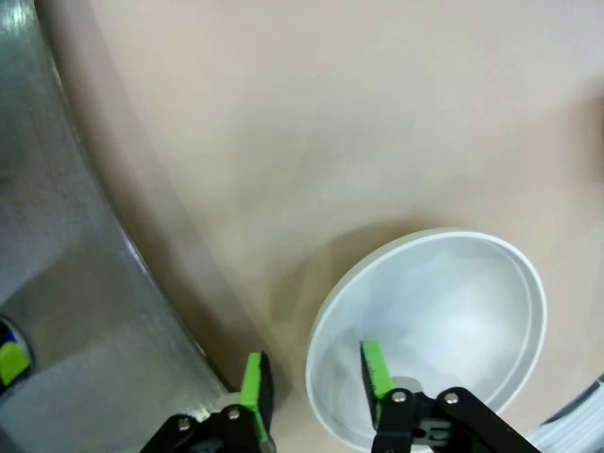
How far does the camera sit from the worktop @ (330, 113)?
Answer: 15.0 centimetres
Compute the depth of the spot at pixel (532, 191) in camera coordinates.
Answer: 16.1 centimetres
What's the distance to the white bowl @ (453, 322) from the camera position?
Answer: 16.2 centimetres
Give the depth of the spot at pixel (542, 397) relative to the camera.
Answer: 19.7 centimetres
Tell me the distance from the viewpoint to the spot at pixel (485, 382).
Answer: 15.0 centimetres
If you stretched a string from the spot at pixel (228, 297) straight to the worktop @ (330, 113), how long would it be?
Answer: 10.1 centimetres
Guess how far the spot at pixel (417, 222) is from the lens.
Answer: 16.2 centimetres
How much distance separates the camera from the spot at pixel (228, 297)?
Answer: 16.6 centimetres
